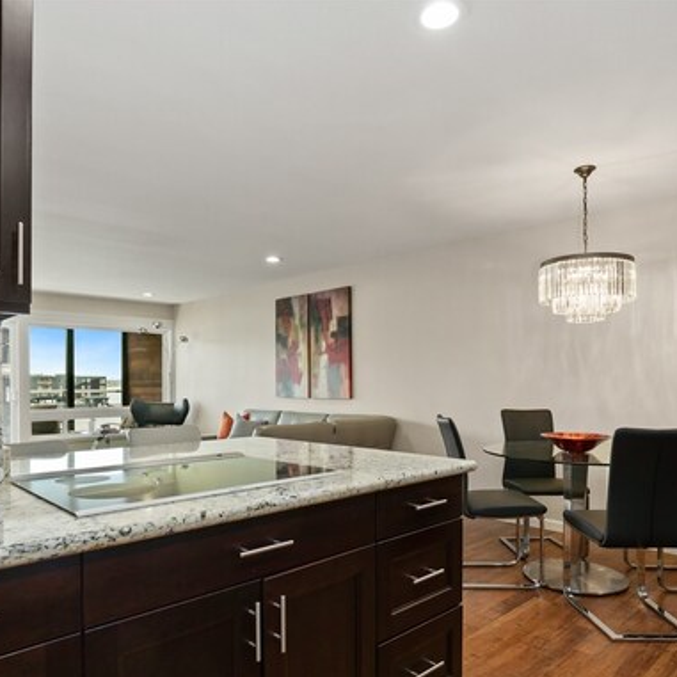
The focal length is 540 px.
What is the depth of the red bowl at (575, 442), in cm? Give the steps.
Edges: (542, 435), (608, 437)
True size: about 39.0 cm
Size in pixels = sqrt((608 - 542)^2 + (437 - 435)^2) = 66 px
Distance from the camera = focal length * true size / size in pixels = 540 * 39.0 / 66 = 319.1 cm
